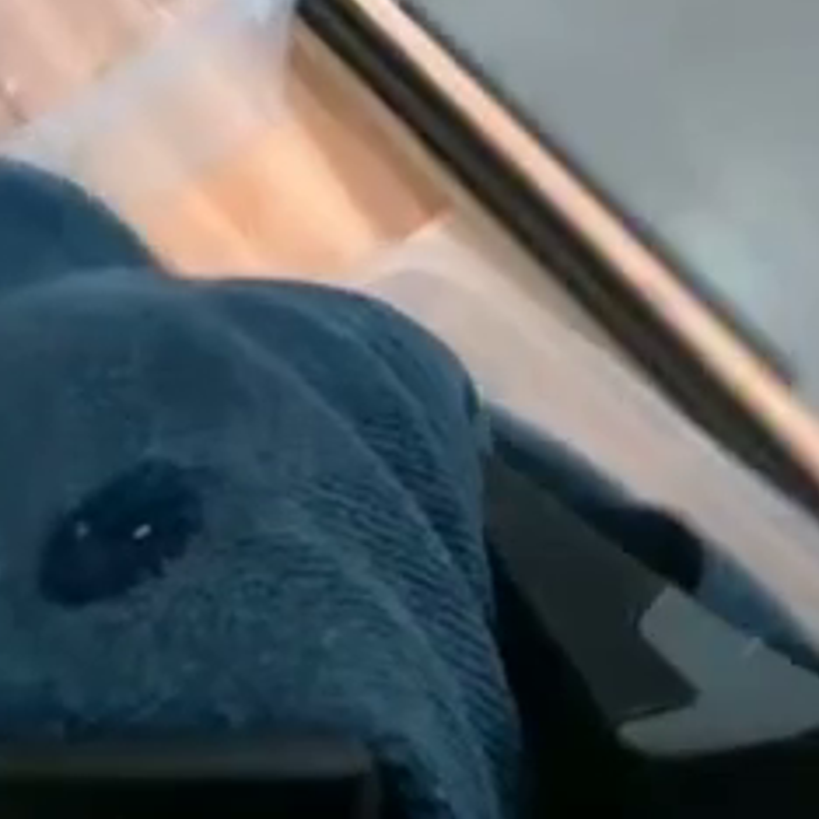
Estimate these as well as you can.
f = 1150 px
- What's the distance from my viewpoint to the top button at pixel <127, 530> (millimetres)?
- 76 millimetres.
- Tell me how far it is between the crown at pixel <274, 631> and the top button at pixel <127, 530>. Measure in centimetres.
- 1.4 centimetres.
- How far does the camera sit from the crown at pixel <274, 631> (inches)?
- 2.7 inches.
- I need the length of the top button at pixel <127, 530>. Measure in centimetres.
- 1.2 centimetres.
